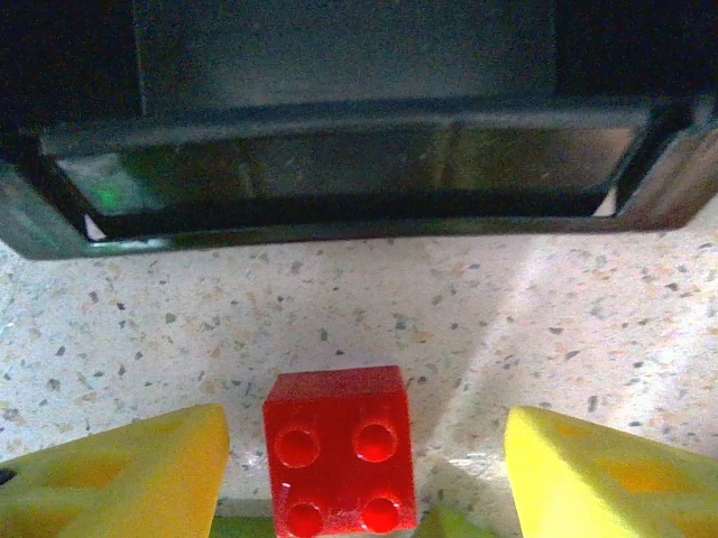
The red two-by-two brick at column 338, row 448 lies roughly 0.7 cm from the fingertips.
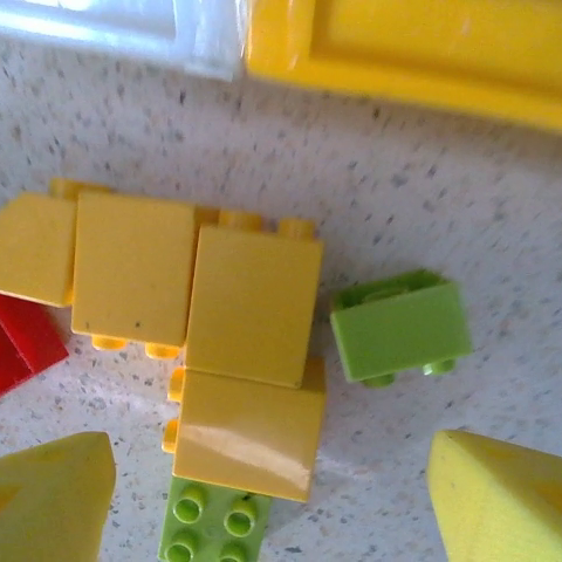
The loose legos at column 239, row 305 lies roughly 3.9 cm from the fingertips.
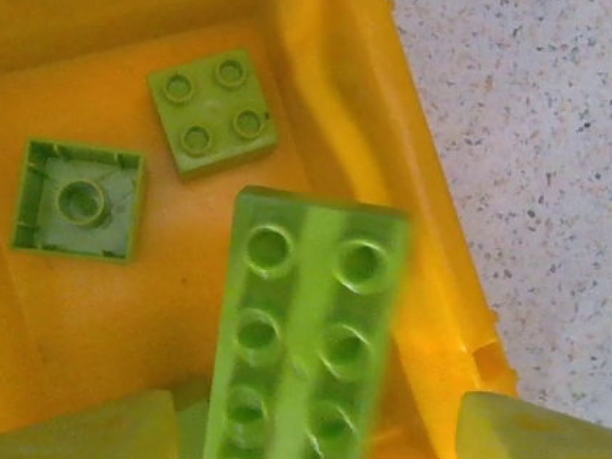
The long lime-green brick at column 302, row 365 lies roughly 0.9 cm from the fingertips.
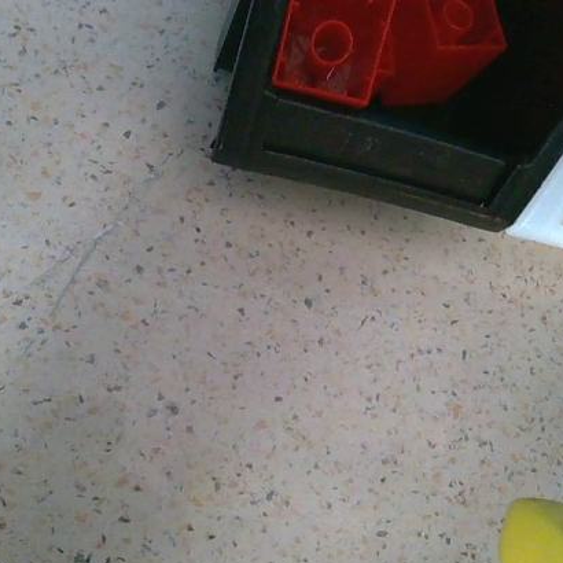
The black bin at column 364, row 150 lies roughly 14.1 cm from the fingertips.
